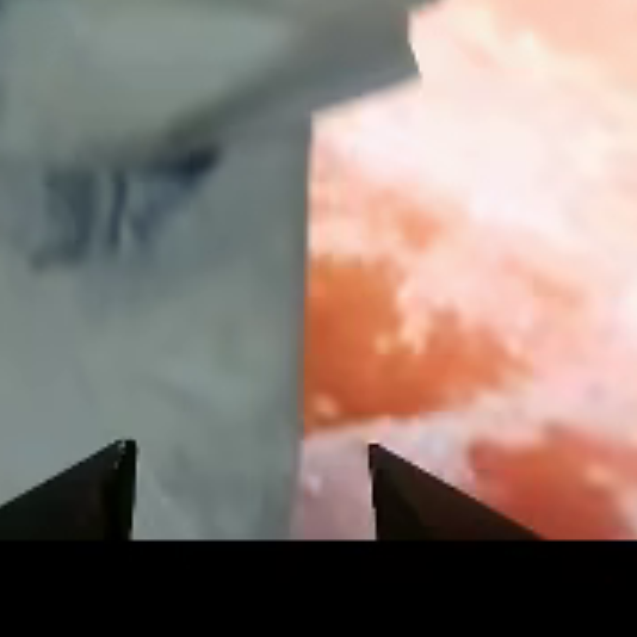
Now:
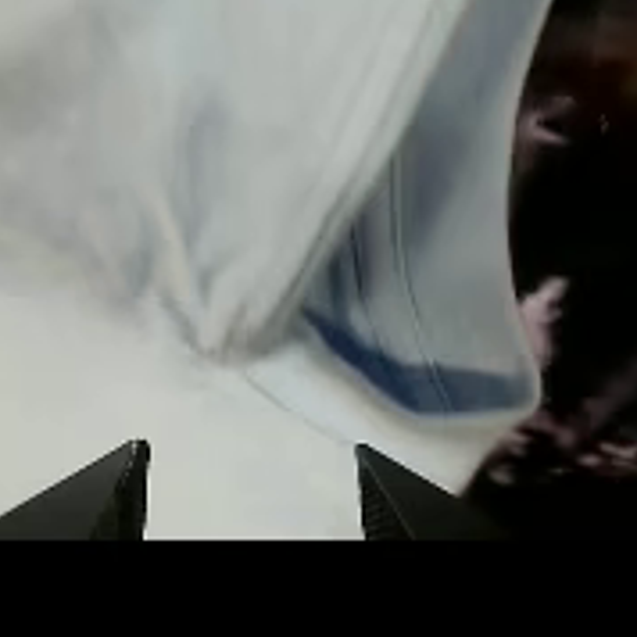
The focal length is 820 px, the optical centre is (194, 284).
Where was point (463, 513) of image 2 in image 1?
on the gripper
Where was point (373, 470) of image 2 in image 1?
on the gripper
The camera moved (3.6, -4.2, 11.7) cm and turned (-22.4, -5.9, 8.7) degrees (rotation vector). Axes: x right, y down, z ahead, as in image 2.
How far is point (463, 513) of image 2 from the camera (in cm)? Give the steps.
Same point in image 1: it moves with the camera, so can't triangulate
Depth ≈ 14.8 cm
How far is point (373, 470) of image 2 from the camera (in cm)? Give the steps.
Same point in image 1: it moves with the camera, so can't triangulate
Depth ≈ 17.3 cm
